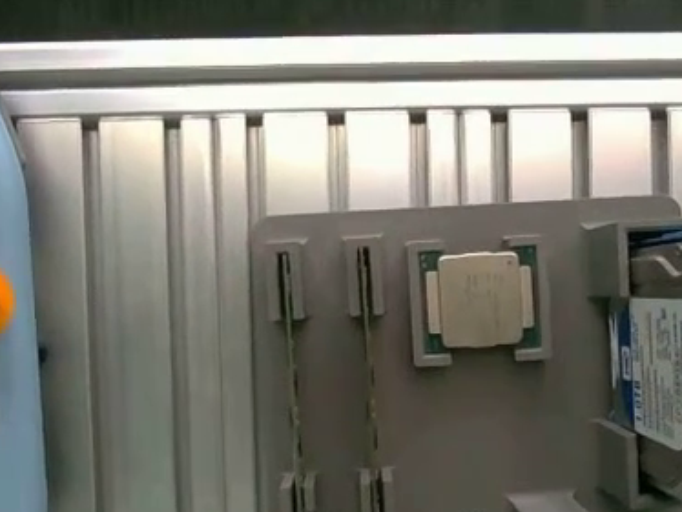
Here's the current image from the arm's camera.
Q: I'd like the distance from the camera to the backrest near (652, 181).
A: This photo doesn't show any backrest.
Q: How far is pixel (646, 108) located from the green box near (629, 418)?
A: This photo doesn't show any green box.
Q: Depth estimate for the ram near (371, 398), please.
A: 0.335 metres, roughly.
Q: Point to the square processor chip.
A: (482, 301)
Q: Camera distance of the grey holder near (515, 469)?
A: The grey holder near (515, 469) sits about 0.338 metres away.
